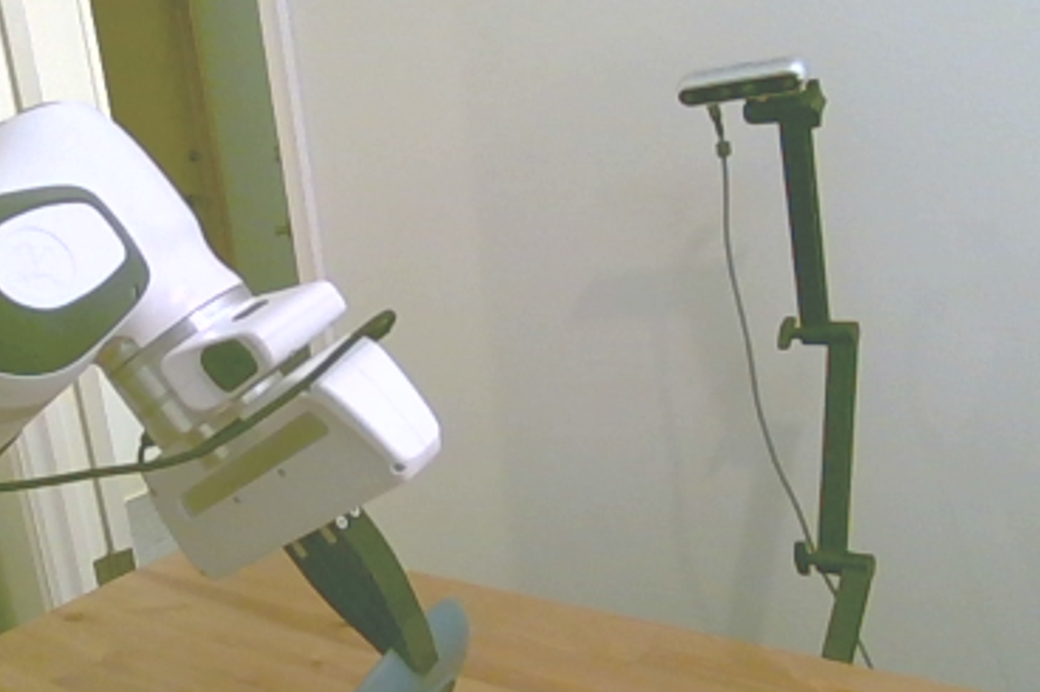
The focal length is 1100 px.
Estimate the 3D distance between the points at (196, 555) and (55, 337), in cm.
20.6
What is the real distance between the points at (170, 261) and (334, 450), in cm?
12.5
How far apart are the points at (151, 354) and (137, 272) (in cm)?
4.7
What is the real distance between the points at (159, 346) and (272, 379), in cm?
6.3
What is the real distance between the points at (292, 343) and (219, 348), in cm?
3.7
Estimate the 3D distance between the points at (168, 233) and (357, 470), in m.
0.152
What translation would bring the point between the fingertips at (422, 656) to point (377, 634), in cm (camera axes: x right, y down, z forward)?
-2.5, -1.4, -0.6
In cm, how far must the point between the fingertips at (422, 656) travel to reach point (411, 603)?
3.3
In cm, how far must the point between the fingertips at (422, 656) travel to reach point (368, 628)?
3.4
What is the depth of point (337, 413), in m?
0.518
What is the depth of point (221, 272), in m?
0.567
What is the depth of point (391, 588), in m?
0.586
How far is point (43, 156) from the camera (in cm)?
52.9
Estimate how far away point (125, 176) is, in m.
0.547
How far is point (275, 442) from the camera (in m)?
0.561
